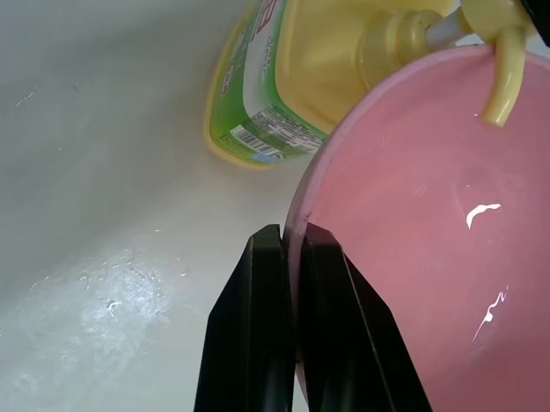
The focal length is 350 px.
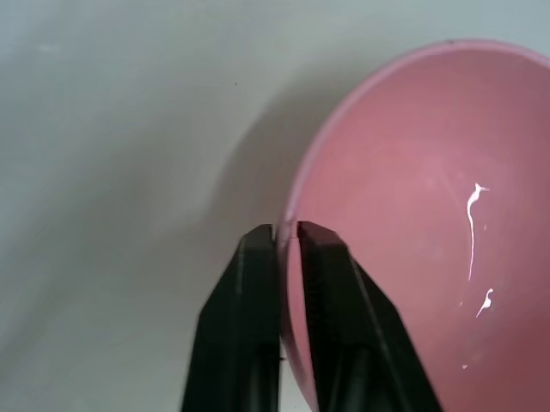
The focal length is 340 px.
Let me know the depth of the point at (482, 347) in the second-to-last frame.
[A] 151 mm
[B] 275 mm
A
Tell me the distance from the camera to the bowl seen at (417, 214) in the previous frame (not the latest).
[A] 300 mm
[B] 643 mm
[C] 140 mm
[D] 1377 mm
C
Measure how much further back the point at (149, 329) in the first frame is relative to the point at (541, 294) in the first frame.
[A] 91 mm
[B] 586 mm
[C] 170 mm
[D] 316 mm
A
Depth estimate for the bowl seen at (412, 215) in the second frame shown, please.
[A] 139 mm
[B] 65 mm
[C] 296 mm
A
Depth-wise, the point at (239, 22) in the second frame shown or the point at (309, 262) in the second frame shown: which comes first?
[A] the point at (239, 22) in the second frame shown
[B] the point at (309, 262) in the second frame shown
B
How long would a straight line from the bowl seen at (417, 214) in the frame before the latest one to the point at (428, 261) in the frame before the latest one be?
22 mm
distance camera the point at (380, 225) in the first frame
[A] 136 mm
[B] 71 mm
A
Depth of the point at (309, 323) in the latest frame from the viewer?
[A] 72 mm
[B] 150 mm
A
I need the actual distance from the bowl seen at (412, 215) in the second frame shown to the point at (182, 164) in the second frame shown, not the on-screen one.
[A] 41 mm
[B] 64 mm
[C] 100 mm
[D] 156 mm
C
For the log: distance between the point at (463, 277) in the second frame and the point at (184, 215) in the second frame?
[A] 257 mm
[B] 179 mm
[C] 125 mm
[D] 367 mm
C
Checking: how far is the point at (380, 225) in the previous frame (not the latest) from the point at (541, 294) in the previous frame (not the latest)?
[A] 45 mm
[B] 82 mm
B
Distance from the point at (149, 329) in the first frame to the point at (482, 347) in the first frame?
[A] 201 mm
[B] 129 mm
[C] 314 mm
A
